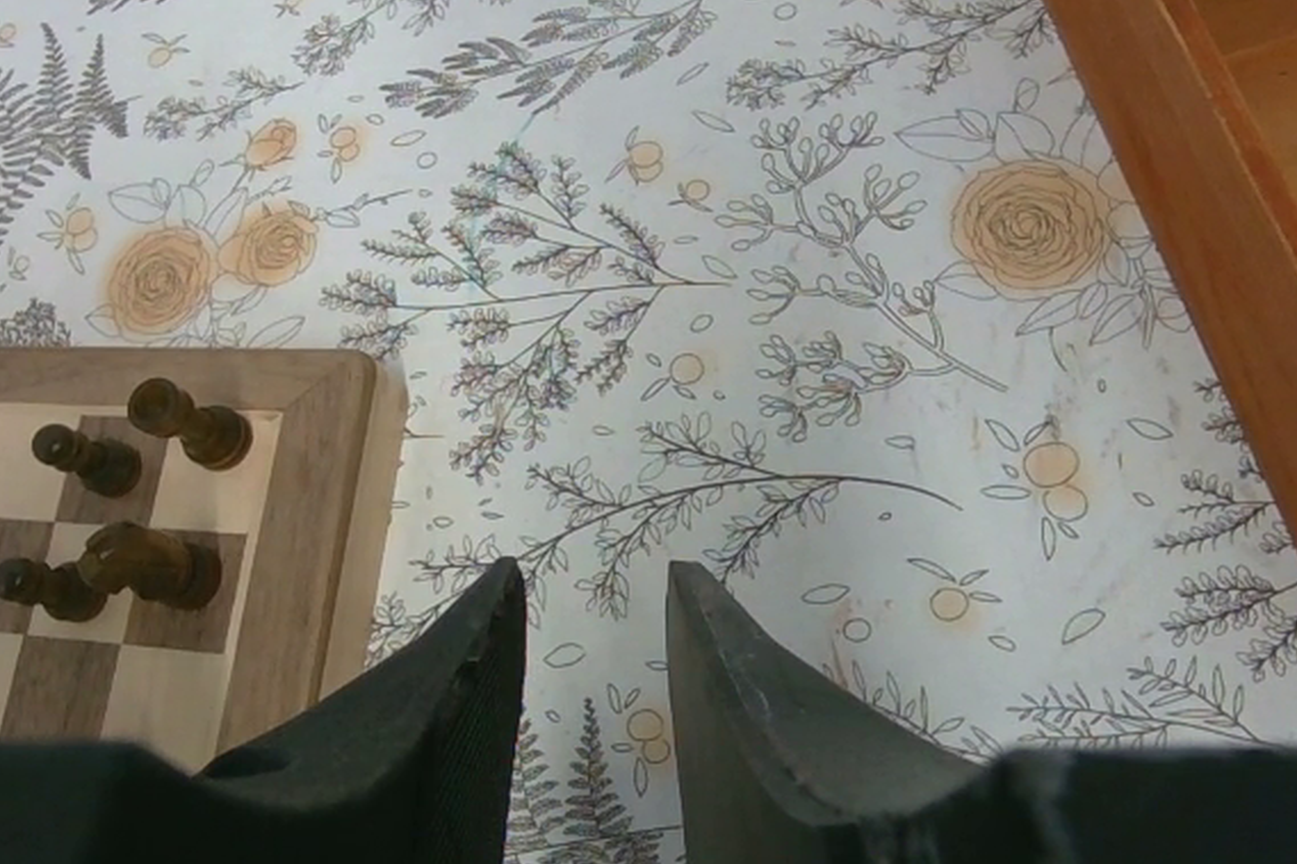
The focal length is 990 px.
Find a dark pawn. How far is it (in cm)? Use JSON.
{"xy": [213, 432], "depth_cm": 25.0}
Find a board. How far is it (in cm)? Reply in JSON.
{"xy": [172, 680], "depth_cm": 24.6}
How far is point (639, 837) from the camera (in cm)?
23.4
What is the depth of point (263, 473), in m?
0.257
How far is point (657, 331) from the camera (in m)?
0.272
